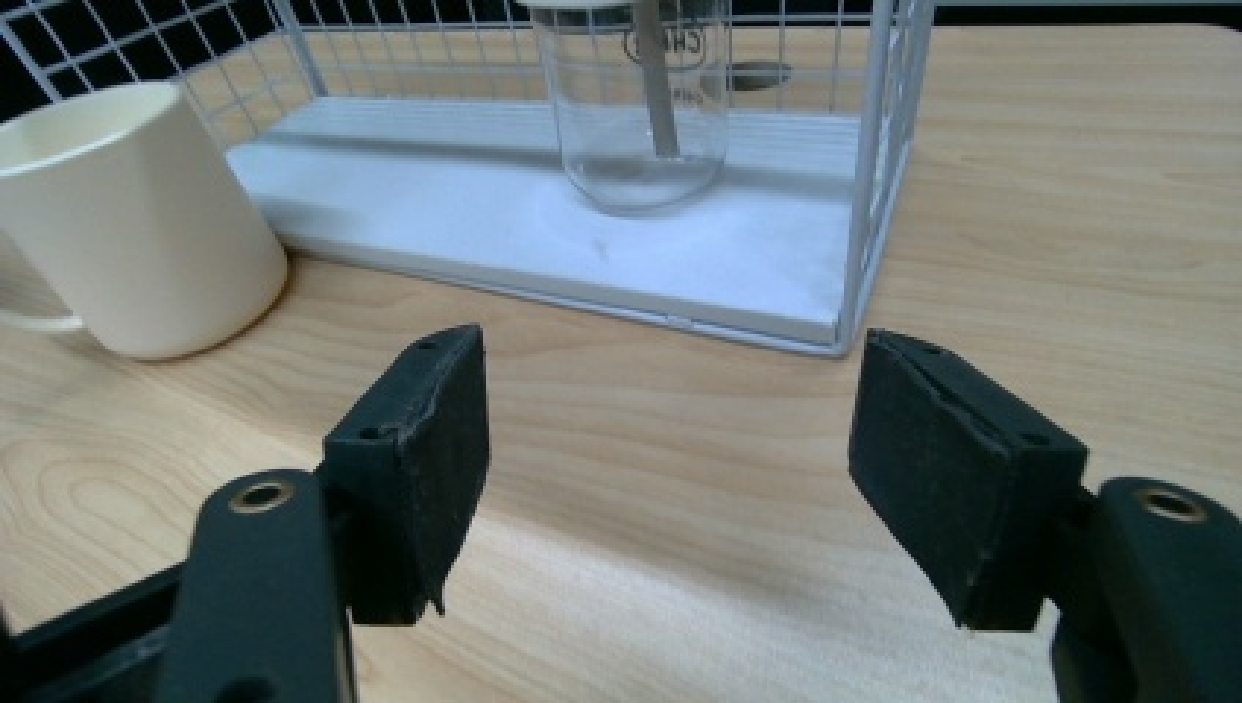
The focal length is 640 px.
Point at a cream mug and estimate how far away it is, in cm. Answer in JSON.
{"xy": [130, 221], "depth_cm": 23.4}
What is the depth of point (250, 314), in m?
0.280
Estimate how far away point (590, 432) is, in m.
0.210
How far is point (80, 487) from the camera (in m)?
0.229
